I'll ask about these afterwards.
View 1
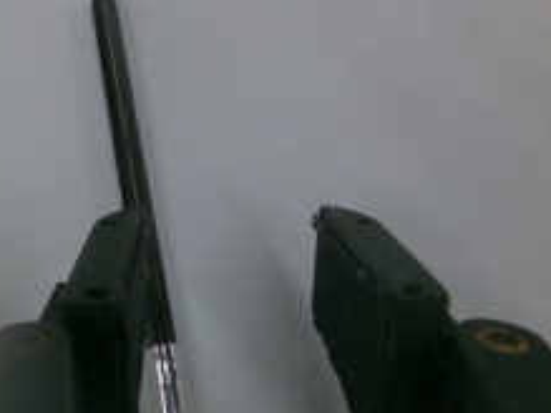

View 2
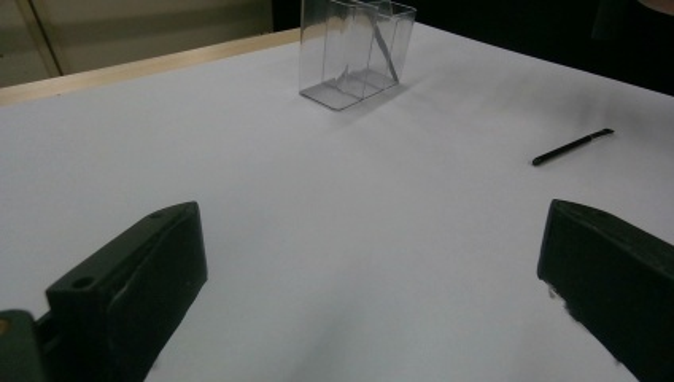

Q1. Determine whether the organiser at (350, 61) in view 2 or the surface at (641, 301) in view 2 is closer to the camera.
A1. the surface at (641, 301) in view 2

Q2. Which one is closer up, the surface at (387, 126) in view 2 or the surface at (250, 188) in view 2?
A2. the surface at (250, 188) in view 2

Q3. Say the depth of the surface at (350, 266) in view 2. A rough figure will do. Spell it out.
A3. twenty-one centimetres

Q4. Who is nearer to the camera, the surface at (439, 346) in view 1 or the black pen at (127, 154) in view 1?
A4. the surface at (439, 346) in view 1

